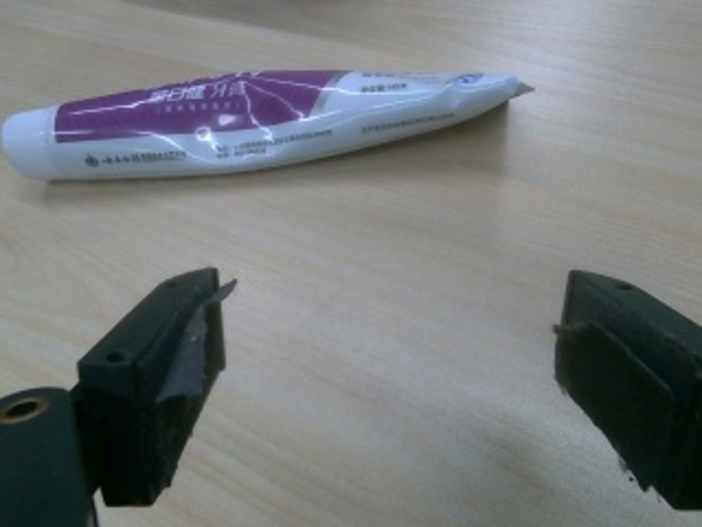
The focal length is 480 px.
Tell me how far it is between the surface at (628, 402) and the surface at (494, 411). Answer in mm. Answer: 62 millimeters.
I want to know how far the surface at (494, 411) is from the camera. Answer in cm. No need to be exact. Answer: 14 centimeters.
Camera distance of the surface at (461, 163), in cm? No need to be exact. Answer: 19 centimeters.
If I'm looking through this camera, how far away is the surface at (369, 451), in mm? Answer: 133 millimeters.
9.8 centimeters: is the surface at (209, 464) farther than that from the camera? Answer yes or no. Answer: Yes.
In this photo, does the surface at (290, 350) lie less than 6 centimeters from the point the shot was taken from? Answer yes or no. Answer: No.
